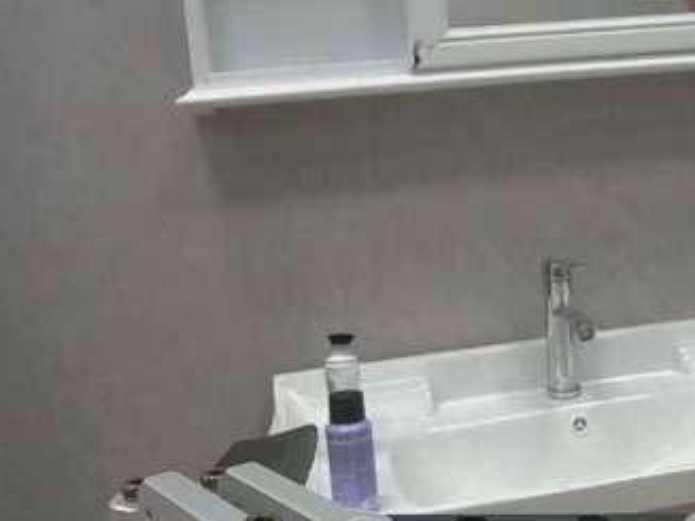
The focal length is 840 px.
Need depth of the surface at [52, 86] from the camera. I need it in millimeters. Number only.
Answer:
1182
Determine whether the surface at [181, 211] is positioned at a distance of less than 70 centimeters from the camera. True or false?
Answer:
False.
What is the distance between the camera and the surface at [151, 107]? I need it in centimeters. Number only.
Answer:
118.6
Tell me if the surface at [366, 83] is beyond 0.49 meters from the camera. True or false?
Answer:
True.
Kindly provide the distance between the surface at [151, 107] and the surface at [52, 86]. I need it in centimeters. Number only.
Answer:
13.1
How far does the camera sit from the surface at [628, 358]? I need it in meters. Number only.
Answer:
1.206
